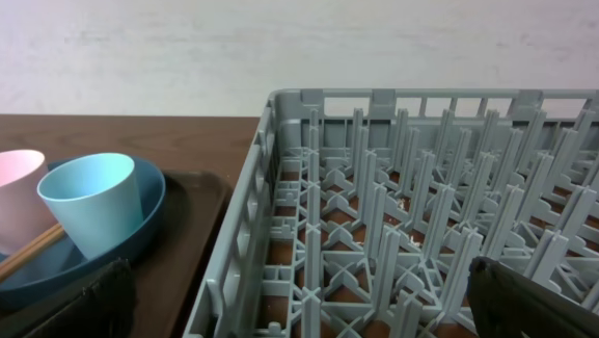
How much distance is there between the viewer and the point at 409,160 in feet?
1.36

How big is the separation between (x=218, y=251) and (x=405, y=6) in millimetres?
481

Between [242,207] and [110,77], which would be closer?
[242,207]

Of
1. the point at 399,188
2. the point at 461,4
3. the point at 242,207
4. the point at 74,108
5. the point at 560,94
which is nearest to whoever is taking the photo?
the point at 242,207

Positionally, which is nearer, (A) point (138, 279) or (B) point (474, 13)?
(A) point (138, 279)

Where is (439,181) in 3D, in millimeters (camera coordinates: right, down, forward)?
(175, 16, 424)

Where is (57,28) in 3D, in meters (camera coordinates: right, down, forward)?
(-0.413, -0.239, 0.559)

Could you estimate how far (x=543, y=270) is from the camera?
0.28 meters

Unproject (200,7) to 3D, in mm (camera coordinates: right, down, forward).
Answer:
(-158, -258, 531)

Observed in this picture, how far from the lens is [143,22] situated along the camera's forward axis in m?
0.55

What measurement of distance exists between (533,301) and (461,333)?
23.1cm

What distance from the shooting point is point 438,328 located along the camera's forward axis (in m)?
0.27

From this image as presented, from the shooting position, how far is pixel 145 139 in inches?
21.55

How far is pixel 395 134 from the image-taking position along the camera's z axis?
0.46 m

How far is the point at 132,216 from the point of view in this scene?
11.84 inches

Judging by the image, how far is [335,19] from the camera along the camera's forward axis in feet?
1.73

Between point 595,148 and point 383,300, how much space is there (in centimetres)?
42.6

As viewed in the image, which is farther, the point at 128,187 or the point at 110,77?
the point at 110,77

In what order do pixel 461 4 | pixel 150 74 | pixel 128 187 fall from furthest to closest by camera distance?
pixel 150 74 > pixel 461 4 > pixel 128 187

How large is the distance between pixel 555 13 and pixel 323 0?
1.151 ft

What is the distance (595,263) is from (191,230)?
39.1 centimetres

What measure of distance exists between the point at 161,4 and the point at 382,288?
1.740 ft

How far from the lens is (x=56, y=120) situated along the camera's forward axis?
623 mm
